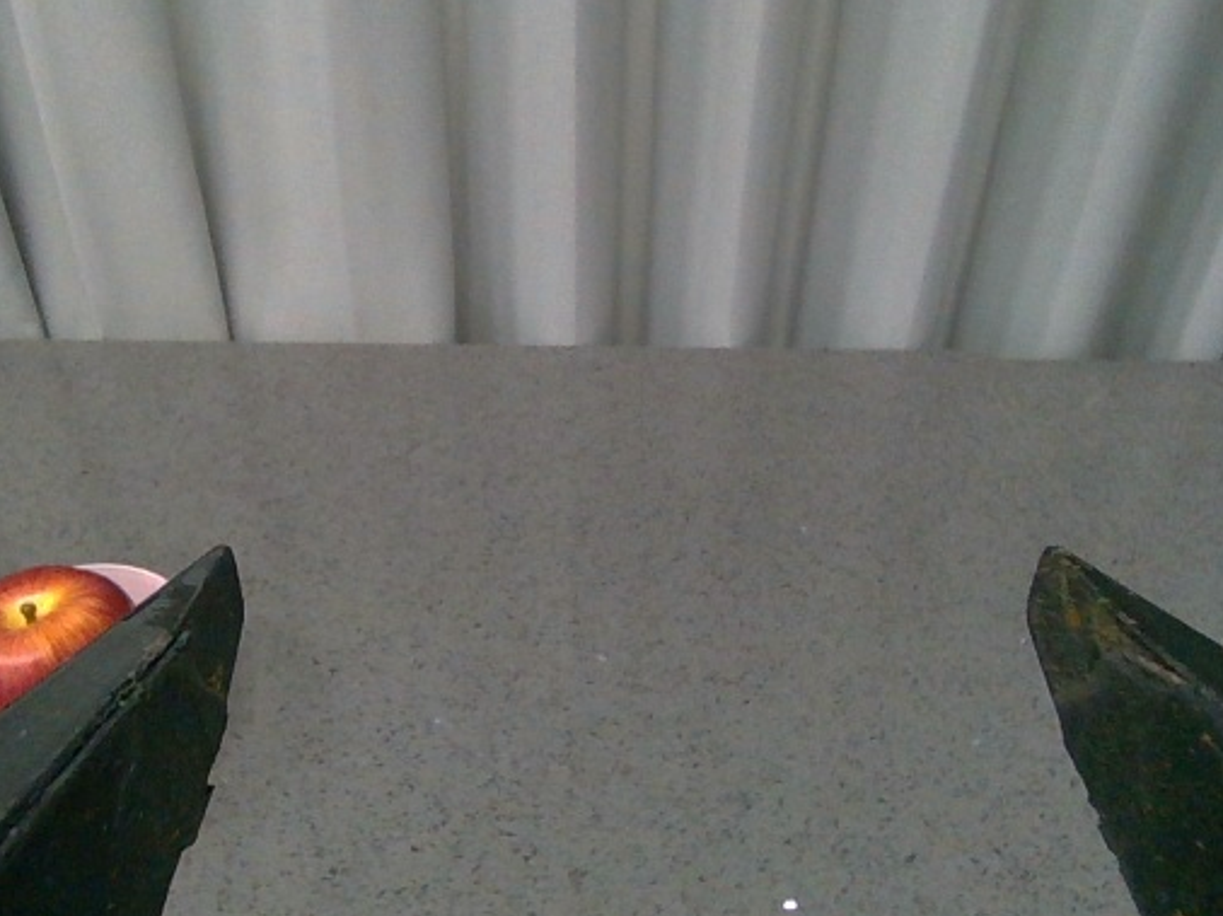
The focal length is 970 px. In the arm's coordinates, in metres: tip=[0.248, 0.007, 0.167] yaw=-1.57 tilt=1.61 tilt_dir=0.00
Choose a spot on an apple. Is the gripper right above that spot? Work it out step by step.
Apple: pixel (30, 619)
Going straight down, the gripper lands: below the picture
Error right in the picture: about -0.212 m
Error up in the picture: about 0.203 m
Picture right, in the arm's axes = (cos(yaw), sin(yaw)) = (cos(-1.57), sin(-1.57)) = (0.001, -1.000)
Picture up, in the arm's axes = (-sin(yaw), cos(yaw)) = (1.000, 0.001)
Move = error right * picture right + error up * picture up = -0.212 * (0.001, -1.000) + 0.203 * (1.000, 0.001) = (0.203, 0.212) m
Target = tip + move = (0.248, 0.007) + (0.203, 0.212) = (0.451, 0.219) m
Distance to move = sqrt(0.203^2 + 0.212^2) = 0.294 m
Lined up (within 0.02 m)? 0.294 >= 0.02, so no
